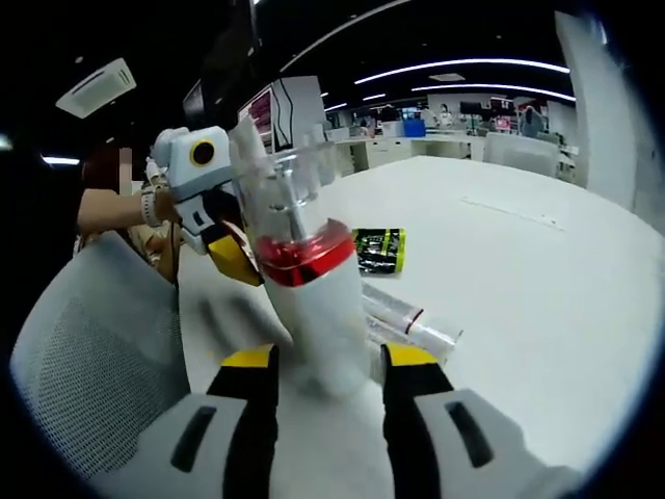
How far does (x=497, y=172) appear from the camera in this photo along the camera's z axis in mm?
601

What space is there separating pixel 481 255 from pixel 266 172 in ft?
0.949

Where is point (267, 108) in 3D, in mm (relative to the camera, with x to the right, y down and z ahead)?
(-186, -418, 535)

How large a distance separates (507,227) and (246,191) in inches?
15.80

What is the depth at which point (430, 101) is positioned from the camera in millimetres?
4056

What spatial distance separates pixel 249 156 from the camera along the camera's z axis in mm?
91

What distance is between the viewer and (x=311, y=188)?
0.079 m

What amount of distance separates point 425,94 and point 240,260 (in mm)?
5985

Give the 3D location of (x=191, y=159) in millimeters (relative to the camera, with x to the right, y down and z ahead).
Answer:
(-130, -84, 163)

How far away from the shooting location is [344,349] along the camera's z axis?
0.110m

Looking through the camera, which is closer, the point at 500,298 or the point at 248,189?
the point at 248,189

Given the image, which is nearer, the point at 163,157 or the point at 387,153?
the point at 163,157

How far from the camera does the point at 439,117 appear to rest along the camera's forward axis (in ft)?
13.215

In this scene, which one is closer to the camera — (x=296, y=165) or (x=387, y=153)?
(x=296, y=165)

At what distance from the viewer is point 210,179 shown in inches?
7.47

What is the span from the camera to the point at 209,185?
193mm

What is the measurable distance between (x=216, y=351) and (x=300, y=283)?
0.610 ft

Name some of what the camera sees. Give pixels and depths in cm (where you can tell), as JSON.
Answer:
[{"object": "clear tube", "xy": [411, 318]}, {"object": "white bottle", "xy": [317, 312], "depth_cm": 9.1}, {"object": "white tube", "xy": [246, 140], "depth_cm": 8.9}, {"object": "grey mesh chair", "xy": [94, 342]}, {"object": "white table", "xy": [539, 281]}]
